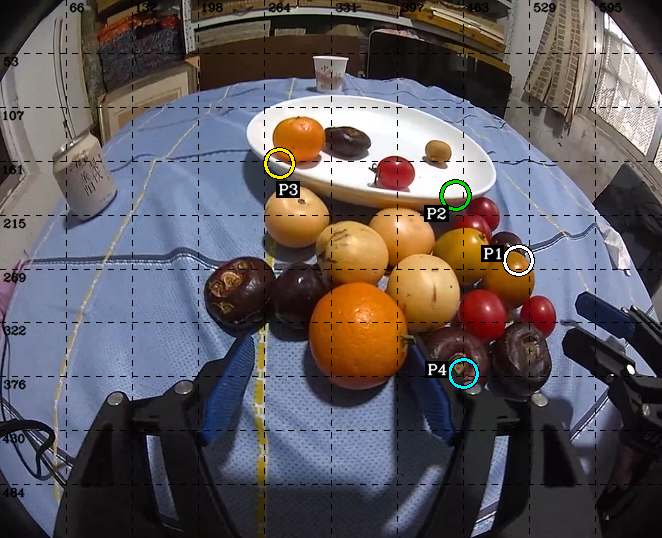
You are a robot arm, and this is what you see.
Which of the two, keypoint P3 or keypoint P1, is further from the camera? keypoint P3
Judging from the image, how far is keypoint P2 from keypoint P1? roughly 6.1 cm
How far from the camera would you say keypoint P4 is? roughly 10.1 cm
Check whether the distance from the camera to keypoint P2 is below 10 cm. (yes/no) no
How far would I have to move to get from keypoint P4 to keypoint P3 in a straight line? roughly 16.8 cm
